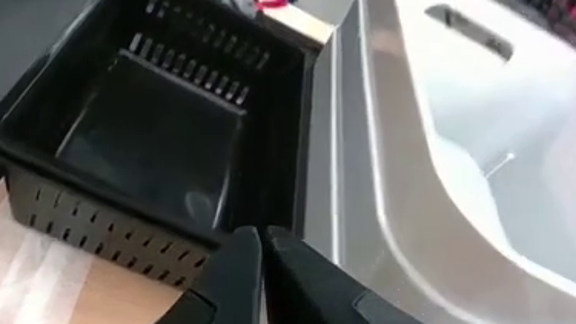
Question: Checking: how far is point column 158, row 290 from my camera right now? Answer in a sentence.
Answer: The range from the camera to point column 158, row 290 is 0.200m.

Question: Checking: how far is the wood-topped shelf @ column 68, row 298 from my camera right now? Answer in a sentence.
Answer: The range from the camera to the wood-topped shelf @ column 68, row 298 is 0.178m.

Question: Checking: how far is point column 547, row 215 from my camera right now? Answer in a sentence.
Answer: The range from the camera to point column 547, row 215 is 0.289m.

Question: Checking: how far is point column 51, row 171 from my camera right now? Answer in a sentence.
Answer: The range from the camera to point column 51, row 171 is 0.150m.

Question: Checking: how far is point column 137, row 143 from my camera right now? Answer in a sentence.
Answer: The range from the camera to point column 137, row 143 is 0.249m.

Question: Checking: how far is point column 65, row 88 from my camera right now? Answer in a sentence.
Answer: The range from the camera to point column 65, row 88 is 0.211m.

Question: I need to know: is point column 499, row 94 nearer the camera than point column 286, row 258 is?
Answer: No

